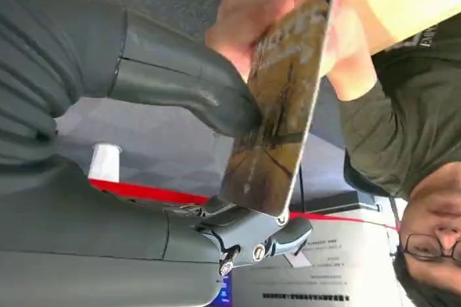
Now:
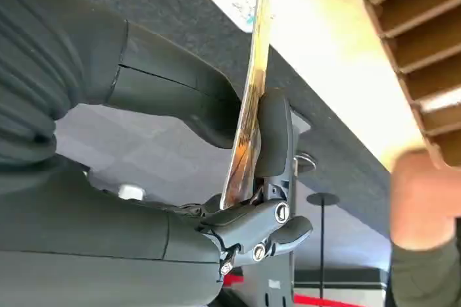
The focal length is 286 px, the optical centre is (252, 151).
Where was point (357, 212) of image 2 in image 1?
[329, 136]
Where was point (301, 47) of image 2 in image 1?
out of view
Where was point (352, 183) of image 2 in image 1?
[320, 107]
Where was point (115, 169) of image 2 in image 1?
[83, 128]
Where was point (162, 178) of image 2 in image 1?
[134, 130]
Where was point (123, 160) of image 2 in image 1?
[89, 116]
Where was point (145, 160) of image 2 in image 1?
[112, 112]
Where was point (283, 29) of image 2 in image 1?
out of view
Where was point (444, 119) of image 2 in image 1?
out of view
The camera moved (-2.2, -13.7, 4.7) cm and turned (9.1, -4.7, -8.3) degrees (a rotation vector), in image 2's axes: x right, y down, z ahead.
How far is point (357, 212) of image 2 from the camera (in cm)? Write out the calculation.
Same point in image 1: (329, 136)
Lens distortion: small
Corrected for the turn = (329, 136) rotated by (-9.1, 4.7, 8.3) degrees = (354, 195)
Disparity in y = 195 − 212 = -17 px
Pixels from centre = 195 − 151 = 44 px
Depth = (focal length × move down − pixels from centre × move ahead) ÷ disparity = (286 × (-13.7) − 44 × 4.7) ÷ (-17) = (-3918.2 − 206.8) ÷ (-17) = -4125 ÷ (-17) = 242.6 cm
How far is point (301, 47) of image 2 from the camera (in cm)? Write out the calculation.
Same point in image 1: out of view, so can't triangulate
Estimated depth ≈ 29.5 cm
